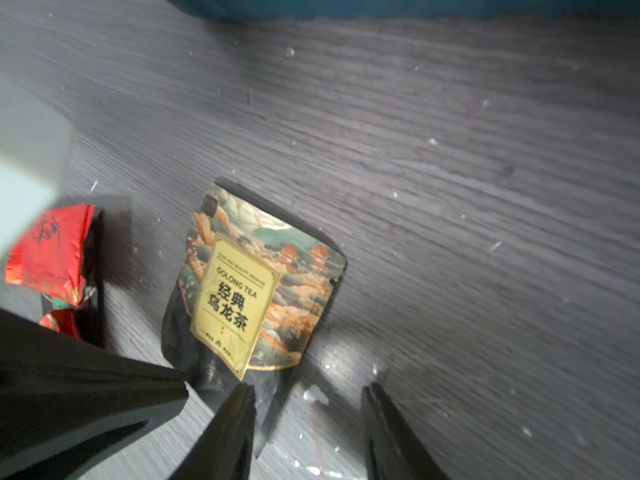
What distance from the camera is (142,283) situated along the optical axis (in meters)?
0.151

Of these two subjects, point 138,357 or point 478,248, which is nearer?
point 478,248

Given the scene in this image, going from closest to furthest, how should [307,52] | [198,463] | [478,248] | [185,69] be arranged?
[198,463], [478,248], [307,52], [185,69]

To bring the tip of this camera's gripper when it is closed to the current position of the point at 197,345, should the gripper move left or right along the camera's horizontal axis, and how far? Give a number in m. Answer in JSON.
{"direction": "left", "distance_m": 0.057}

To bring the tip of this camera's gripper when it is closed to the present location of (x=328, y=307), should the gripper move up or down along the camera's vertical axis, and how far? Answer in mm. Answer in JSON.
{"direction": "up", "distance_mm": 27}

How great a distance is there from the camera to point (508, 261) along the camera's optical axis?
79 mm

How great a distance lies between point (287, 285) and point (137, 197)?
10.9 cm

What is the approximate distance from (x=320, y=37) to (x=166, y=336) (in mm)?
145

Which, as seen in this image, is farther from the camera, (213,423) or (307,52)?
(307,52)

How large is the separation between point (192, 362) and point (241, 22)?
0.146 meters

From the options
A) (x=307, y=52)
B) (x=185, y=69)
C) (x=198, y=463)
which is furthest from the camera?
(x=185, y=69)

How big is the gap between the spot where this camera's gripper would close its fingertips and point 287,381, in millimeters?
18

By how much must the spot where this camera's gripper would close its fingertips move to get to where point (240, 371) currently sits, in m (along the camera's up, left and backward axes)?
(-0.002, 0.034, -0.020)

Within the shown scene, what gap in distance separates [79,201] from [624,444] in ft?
0.891

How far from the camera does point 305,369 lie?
4.25 inches

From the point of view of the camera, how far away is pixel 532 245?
0.252 ft

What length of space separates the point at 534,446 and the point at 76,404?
0.139 meters

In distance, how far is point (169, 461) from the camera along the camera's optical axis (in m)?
0.143

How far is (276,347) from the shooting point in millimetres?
108

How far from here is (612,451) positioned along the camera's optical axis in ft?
0.231

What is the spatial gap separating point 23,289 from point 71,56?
0.579 feet

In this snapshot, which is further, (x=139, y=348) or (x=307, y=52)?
(x=139, y=348)

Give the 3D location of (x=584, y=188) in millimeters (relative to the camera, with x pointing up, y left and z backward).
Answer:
(13, -70, -72)

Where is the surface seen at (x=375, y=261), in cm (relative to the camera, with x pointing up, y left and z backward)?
(-0.7, -1.9, -9.5)

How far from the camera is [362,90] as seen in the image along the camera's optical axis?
0.313ft

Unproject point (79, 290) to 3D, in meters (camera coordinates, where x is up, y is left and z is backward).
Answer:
(-0.026, 0.134, -0.147)

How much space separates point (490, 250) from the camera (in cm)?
8.1
